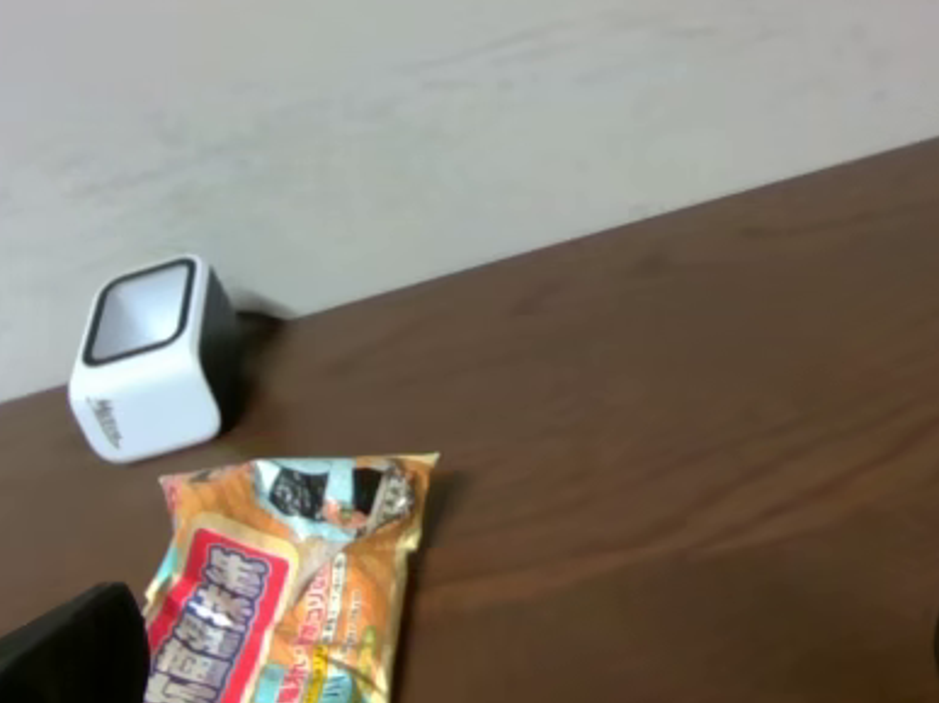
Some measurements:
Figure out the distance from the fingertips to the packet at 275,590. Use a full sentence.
From the fingertips, the distance to the packet at 275,590 comes to 243 mm.
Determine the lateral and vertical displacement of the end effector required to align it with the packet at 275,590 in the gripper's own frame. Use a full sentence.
To line the gripper up with the packet at 275,590 in its own frame, it should move 99 mm to the left and 140 mm down.
